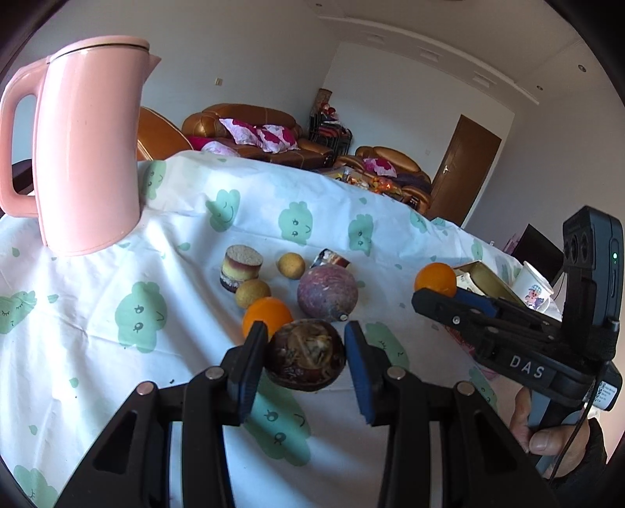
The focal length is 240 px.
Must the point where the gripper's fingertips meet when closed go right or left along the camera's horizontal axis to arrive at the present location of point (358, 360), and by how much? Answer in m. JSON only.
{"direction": "right", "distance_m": 0.021}

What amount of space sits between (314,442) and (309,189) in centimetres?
29.1

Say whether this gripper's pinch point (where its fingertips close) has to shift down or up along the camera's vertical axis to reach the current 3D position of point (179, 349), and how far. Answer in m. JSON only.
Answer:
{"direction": "down", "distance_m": 0.019}

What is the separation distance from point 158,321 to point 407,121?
15.133 ft

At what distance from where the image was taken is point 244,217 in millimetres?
282

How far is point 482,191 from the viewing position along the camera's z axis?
3.366 m

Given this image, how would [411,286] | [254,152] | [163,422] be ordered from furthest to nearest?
1. [254,152]
2. [411,286]
3. [163,422]

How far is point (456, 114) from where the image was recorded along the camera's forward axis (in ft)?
9.686

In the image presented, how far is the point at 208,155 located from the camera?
0.292 meters

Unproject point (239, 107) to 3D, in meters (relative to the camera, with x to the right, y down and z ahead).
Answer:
(-0.765, -1.856, 2.243)

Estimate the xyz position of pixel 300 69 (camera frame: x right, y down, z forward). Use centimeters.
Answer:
(-6.9, -319.4, 287.5)

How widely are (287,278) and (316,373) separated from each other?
0.145 m

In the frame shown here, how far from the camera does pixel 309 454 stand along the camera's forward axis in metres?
0.108

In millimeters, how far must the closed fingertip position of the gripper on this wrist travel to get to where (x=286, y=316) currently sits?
27

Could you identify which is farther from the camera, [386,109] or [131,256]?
[386,109]

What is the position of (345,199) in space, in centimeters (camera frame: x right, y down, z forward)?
(5.7, -9.5, 32.3)

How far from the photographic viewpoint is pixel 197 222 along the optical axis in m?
0.238

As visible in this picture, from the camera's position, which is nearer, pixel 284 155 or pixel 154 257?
pixel 154 257

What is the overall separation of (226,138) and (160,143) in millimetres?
1370

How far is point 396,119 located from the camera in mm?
3460

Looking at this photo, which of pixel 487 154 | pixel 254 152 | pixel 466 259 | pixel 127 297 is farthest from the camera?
pixel 487 154

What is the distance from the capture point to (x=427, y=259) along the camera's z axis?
35.7 centimetres

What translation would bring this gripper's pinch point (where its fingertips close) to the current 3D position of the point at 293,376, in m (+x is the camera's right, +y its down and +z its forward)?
(-0.005, 0.012, -0.034)

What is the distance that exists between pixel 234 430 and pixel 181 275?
130 millimetres

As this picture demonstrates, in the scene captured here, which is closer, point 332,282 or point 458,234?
point 332,282

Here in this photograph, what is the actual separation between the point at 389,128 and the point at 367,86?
3.056 ft

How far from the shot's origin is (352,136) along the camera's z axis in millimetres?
3920
